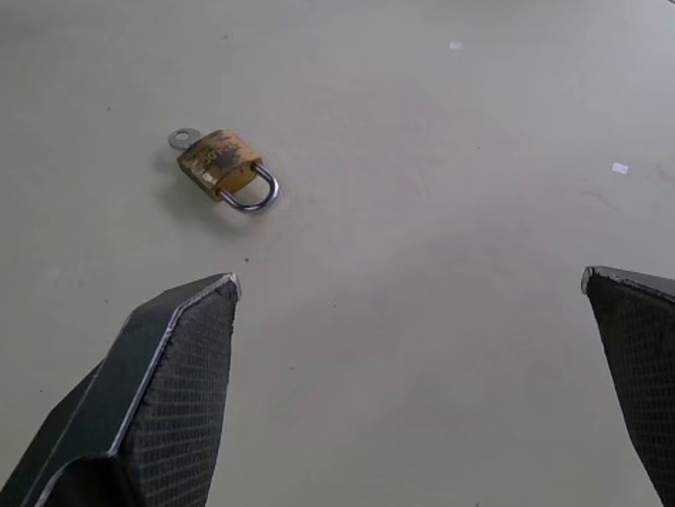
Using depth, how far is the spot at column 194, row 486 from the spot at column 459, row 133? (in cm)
17.6 centimeters.
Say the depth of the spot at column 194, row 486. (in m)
0.074 meters.
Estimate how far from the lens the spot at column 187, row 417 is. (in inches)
2.9 inches.
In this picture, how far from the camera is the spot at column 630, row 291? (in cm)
8.4 centimeters.
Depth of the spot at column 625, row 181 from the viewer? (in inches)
7.7 inches.
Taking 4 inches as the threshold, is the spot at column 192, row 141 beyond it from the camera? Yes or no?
Yes.
